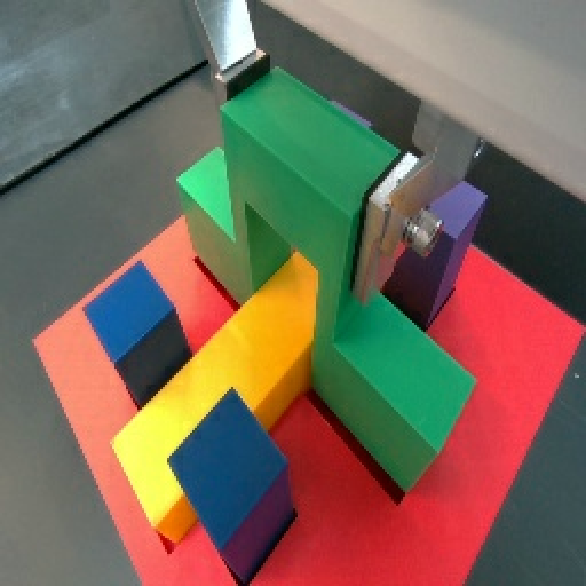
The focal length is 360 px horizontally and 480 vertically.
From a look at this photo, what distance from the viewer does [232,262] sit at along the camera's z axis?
0.196m

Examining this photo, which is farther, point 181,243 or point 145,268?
point 181,243

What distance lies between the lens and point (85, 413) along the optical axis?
19.3cm

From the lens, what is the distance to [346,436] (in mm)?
219

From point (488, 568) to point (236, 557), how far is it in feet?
0.508

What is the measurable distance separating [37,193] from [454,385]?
1.341 ft

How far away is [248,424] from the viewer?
12.7 centimetres

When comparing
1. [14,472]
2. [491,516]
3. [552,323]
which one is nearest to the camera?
[491,516]

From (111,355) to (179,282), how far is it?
0.091m

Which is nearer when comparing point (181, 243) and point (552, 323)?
point (552, 323)

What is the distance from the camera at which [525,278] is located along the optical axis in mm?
281

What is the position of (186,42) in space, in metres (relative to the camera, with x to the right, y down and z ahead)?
(-0.127, -0.240, 0.452)

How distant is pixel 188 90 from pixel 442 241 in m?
0.373

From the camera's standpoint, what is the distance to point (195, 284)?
0.230m

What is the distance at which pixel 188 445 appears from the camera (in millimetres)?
125

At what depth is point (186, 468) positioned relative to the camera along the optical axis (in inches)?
4.77

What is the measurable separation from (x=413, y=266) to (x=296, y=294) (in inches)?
2.48

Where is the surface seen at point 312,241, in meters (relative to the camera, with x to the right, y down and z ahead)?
(0.010, -0.014, 0.132)

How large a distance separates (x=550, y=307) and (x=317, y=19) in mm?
198

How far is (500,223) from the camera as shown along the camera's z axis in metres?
0.281

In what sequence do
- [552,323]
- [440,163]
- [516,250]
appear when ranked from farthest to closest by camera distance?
[516,250] → [552,323] → [440,163]

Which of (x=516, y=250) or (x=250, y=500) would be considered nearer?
(x=250, y=500)

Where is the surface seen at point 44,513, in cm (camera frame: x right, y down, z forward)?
(-15.2, 10.4, 22.2)
